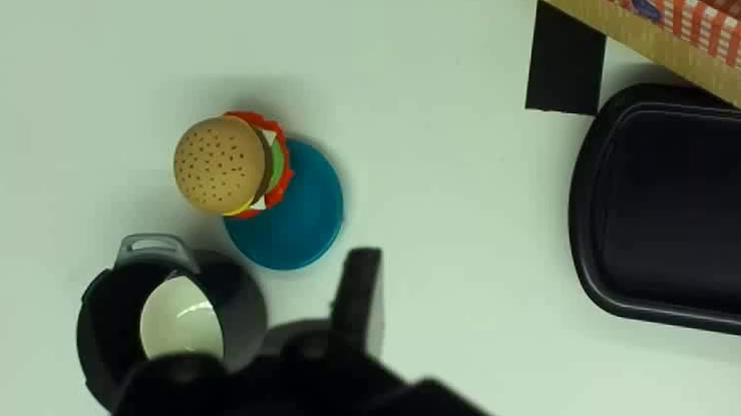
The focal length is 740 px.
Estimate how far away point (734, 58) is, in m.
0.382
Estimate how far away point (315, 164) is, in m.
0.560
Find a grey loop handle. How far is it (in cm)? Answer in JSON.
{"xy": [144, 246], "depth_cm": 53.2}
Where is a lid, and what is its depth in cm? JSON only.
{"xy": [706, 198], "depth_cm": 50.0}
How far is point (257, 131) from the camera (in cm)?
53.4
